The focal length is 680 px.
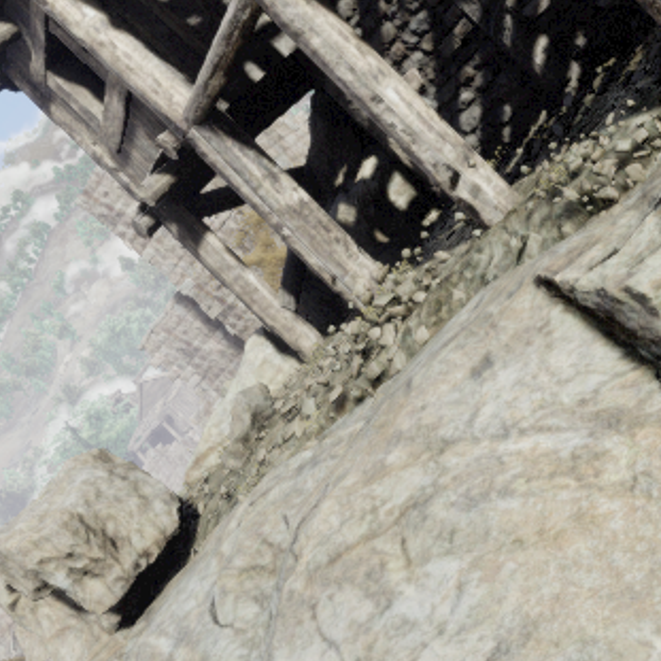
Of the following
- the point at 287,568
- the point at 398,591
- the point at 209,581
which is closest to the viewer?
the point at 398,591

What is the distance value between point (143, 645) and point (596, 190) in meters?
5.98

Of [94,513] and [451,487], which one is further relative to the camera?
[94,513]

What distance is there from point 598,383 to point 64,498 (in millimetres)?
6801

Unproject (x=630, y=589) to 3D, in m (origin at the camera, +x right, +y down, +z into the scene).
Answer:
(1.36, 1.15, 3.22)

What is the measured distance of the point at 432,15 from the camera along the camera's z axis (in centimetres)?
720

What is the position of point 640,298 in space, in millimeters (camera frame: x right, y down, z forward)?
(1535, -171, 3305)

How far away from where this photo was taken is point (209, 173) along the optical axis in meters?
9.84

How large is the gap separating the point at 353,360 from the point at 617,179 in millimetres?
2901

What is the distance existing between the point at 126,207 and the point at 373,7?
17.4m

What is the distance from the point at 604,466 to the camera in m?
3.56

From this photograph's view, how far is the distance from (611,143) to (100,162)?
7.06 m

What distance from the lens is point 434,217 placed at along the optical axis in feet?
30.0

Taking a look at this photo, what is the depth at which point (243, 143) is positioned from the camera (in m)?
7.44

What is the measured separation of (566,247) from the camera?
4.31 meters

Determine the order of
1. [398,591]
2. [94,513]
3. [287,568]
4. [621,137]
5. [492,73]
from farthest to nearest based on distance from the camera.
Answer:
[94,513]
[492,73]
[287,568]
[621,137]
[398,591]

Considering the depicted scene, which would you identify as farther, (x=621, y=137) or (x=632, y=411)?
(x=621, y=137)

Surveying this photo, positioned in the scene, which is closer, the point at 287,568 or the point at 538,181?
the point at 287,568

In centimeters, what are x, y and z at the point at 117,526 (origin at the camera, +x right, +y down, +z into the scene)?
(-234, 209, 803)

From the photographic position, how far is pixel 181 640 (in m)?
6.62

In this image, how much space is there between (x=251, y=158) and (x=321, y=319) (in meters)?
4.05

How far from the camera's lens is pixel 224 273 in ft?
31.6

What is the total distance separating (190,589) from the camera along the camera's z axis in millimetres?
7034
